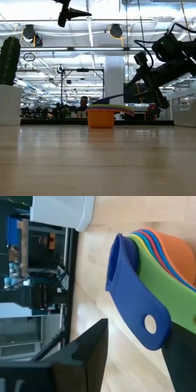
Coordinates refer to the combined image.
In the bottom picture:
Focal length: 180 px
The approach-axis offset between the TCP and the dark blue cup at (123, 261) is 3.0cm.
